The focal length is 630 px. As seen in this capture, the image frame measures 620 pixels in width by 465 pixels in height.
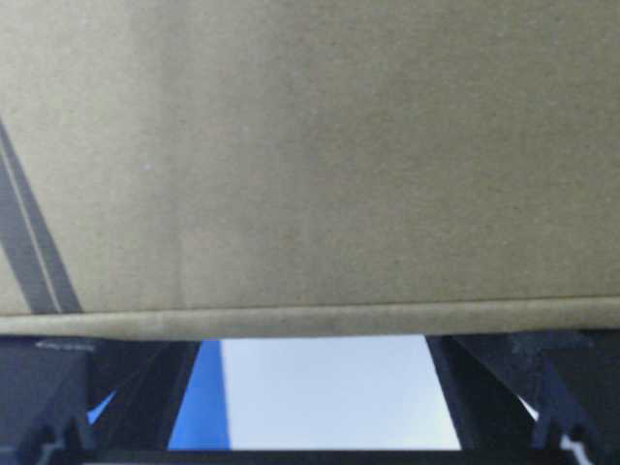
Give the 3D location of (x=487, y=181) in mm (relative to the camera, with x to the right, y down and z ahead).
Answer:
(25, -8, 87)

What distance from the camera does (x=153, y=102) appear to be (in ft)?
0.270

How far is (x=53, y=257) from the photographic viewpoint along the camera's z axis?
0.307ft

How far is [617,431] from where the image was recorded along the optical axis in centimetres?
7.5

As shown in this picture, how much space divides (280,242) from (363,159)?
0.017m

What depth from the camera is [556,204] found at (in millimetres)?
89

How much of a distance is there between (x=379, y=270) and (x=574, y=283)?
3.0cm

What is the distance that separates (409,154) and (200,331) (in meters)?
0.041

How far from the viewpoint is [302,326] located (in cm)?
9.6

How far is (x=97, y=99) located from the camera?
8.2 cm

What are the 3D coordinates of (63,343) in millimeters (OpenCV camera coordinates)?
(-37, 15, 95)

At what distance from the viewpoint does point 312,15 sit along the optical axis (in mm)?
77

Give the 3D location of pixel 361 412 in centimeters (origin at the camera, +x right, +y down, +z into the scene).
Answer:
(3.0, 9.2, 33.8)

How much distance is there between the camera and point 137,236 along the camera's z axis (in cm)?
9.2

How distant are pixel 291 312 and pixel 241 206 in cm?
1.8

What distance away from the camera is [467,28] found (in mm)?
77
